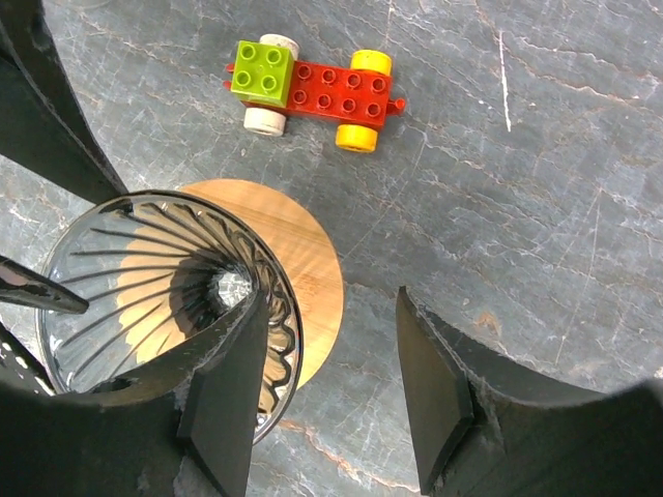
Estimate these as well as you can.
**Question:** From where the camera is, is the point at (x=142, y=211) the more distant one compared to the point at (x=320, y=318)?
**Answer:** no

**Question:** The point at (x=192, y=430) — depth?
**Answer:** 7cm

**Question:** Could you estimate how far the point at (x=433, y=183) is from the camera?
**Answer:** 31cm

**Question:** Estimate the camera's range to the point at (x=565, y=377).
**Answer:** 31cm

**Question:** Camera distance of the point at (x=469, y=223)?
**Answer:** 31cm

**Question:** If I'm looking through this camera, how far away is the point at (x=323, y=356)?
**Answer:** 23cm

